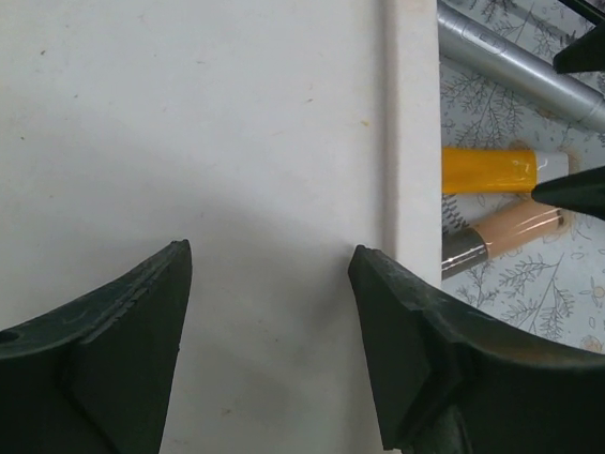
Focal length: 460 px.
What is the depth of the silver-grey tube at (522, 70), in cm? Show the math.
Real size ~ 3.1 cm
Endpoints: (512, 88), (532, 54)
Size in pixels = sqrt((532 - 512)**2 + (88 - 54)**2) = 39 px
Distance = focal length * real size / size in pixels = 460 * 3.1 / 39 = 36.6 cm
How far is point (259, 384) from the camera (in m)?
0.15
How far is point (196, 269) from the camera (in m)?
0.15
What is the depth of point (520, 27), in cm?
41.6
